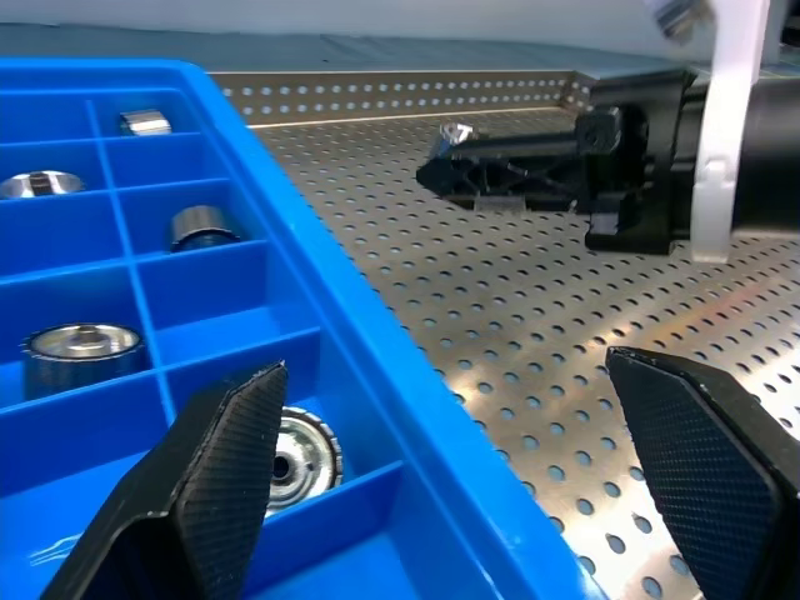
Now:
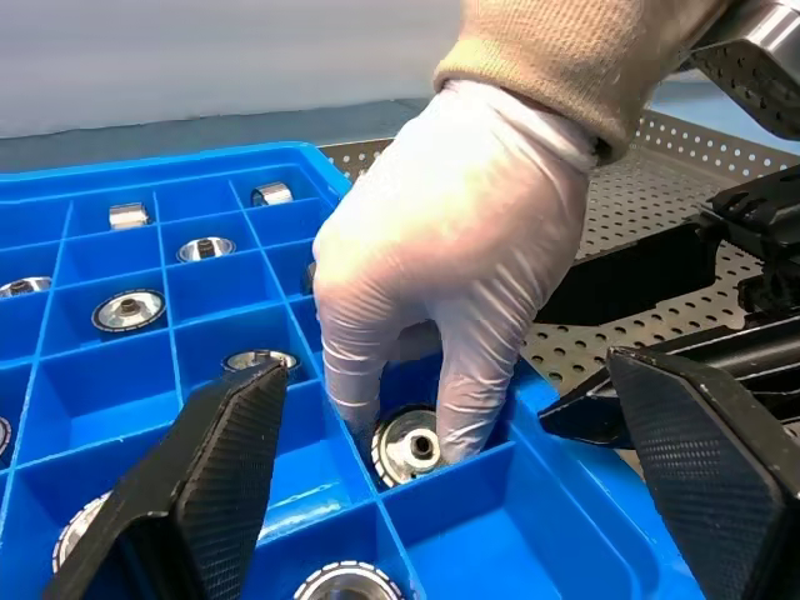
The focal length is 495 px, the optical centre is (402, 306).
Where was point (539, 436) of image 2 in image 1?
[427, 455]
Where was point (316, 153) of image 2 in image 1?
[204, 78]
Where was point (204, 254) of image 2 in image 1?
[38, 191]
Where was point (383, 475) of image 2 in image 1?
hidden
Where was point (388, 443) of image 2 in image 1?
hidden
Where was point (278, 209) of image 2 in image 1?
[146, 142]
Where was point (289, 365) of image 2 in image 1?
[131, 342]
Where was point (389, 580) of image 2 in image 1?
out of view
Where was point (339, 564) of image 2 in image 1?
out of view
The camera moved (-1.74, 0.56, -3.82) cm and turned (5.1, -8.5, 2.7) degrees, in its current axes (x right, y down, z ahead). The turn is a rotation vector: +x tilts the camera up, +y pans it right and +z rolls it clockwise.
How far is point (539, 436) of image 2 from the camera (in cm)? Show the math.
Match in image 1: (427, 455)
Lens distortion: small
With the camera's turn undone = (427, 455) rotated by (-5.1, 8.5, -2.7) degrees = (512, 505)
Shift in y = 505 − 436 = 69 px
Pixels from centre = 505 − 306 = 199 px
Depth = (focal length × move down − pixels from centre × move ahead) / shift = (495 × 0.56 − 199 × (-3.82)) / 69 = (277.2 − (-760.18)) / 69 = 1037.38 / 69 = 15.0 cm
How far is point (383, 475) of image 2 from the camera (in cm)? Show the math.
Match in image 1: hidden, so can't triangulate
Depth by eye ≈ 17.9 cm
